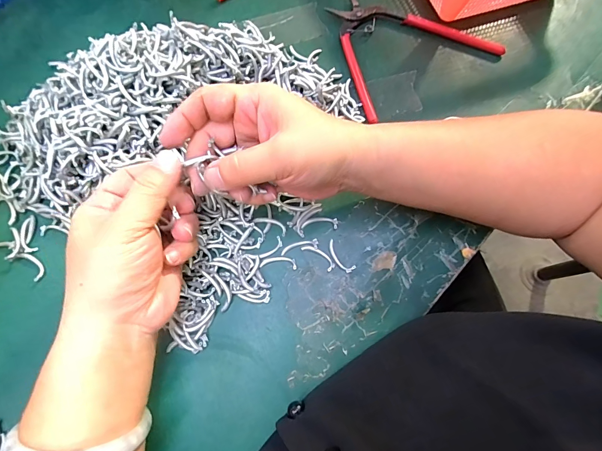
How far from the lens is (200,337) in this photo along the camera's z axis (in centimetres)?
24.5

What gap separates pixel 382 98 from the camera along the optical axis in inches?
12.44

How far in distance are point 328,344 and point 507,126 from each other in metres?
0.197

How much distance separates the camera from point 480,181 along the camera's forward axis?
8.87 inches

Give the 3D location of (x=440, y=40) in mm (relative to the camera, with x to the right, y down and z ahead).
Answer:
(138, -183, 334)

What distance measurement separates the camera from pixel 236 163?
0.200 metres

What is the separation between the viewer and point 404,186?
23.1 centimetres

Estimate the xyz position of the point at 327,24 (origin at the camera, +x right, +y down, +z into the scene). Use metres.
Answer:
(0.027, -0.203, 0.340)

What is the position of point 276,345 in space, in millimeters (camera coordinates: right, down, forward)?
(-18, 90, 250)

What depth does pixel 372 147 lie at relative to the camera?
0.215m

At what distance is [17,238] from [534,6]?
533 mm

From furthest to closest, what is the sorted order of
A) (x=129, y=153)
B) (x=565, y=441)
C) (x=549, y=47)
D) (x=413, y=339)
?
(x=549, y=47), (x=129, y=153), (x=413, y=339), (x=565, y=441)

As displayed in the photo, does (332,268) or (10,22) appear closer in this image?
(332,268)

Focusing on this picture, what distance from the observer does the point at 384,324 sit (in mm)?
255

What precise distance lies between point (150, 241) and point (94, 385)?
0.078 m

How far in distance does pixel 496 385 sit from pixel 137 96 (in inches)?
11.85

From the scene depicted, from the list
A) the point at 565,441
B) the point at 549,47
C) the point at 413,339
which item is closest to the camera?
the point at 565,441

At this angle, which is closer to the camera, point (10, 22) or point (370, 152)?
point (370, 152)

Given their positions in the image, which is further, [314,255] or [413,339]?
[314,255]

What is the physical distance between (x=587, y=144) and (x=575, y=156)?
0.012 meters

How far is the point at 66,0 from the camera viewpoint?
13.73 inches

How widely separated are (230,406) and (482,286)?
15.08 inches

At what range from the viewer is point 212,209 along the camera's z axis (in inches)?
10.71
